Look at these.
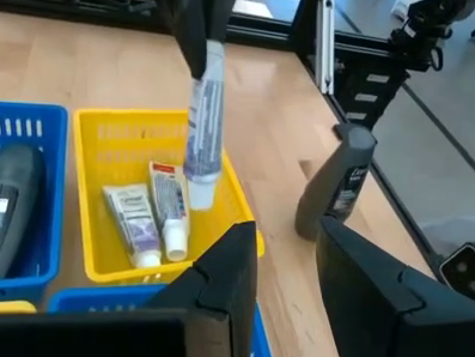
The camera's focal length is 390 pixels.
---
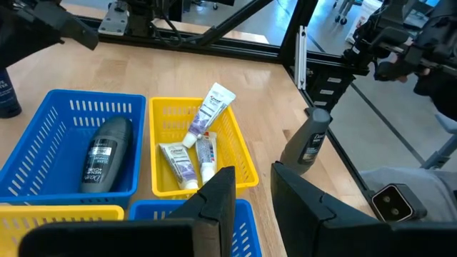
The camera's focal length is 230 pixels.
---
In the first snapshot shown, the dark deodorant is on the right.
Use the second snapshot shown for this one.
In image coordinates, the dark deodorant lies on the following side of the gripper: left.
